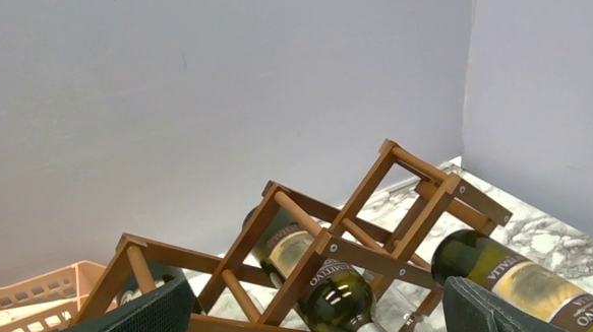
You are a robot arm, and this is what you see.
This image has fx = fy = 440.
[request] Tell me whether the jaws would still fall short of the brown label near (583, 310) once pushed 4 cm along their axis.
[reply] Yes.
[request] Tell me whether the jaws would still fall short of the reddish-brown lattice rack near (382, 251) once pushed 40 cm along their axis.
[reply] No.
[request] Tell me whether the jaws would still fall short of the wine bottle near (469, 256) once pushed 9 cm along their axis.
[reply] Yes.
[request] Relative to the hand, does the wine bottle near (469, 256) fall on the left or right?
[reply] Right.
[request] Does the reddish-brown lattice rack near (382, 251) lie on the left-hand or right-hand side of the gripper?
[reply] Right.
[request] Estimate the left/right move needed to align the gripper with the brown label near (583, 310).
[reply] Right 19.8 cm.
